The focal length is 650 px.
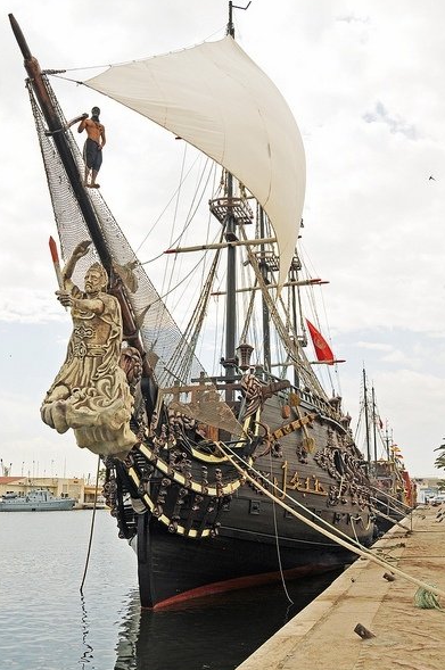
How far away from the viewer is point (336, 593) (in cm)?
867

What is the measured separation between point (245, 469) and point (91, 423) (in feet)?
19.3

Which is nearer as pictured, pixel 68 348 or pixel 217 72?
pixel 68 348

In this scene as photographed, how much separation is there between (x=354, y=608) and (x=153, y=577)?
448cm

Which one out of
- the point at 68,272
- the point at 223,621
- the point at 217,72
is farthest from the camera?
the point at 217,72

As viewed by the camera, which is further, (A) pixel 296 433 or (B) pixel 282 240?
(A) pixel 296 433

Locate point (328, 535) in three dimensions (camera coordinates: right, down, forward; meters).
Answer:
(0.99, 1.87, 6.07)

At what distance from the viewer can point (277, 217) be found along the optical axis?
41.2ft

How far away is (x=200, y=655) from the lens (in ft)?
29.0

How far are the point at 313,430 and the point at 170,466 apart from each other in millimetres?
6665

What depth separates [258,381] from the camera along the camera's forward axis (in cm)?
1320

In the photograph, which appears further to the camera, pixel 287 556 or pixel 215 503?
pixel 287 556

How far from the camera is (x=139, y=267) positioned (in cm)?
953

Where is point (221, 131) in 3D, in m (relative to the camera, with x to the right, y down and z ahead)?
(-0.02, -3.57, 11.33)

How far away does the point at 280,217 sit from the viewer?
12721 millimetres

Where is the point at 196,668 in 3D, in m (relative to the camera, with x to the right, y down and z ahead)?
(-0.34, 4.28, 8.32)

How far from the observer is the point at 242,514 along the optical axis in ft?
41.2

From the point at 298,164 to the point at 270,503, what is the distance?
7.88 m

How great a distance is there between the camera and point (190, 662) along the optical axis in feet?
28.0

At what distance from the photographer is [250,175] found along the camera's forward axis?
11.9m

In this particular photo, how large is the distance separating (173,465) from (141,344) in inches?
94.4

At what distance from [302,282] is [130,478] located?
21340mm

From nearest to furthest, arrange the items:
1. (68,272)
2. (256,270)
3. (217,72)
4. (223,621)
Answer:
(68,272)
(223,621)
(217,72)
(256,270)
